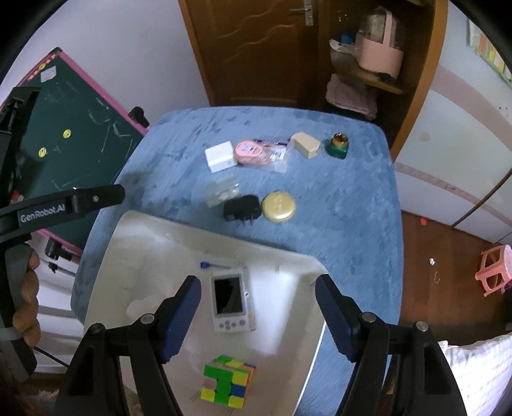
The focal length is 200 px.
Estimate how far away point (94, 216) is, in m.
0.48
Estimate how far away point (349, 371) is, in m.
0.20
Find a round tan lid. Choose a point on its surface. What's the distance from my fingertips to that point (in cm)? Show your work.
Where the fingertips would meet: pixel (260, 281), depth ≈ 12.9 cm
Round tan lid: pixel (278, 207), depth ≈ 30.9 cm
Ahead = object depth - fingertip depth = 30.9 - 12.9 = 18.0 cm
Right of the fingertips ≈ 2.9 cm
Down from the fingertips ≈ -6.7 cm
Straight-line distance = sqrt(ahead^2 + right^2 + down^2) = sqrt(18.0^2 + 2.9^2 + (-6.7)^2) = 19.4 cm
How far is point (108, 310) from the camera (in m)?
0.24
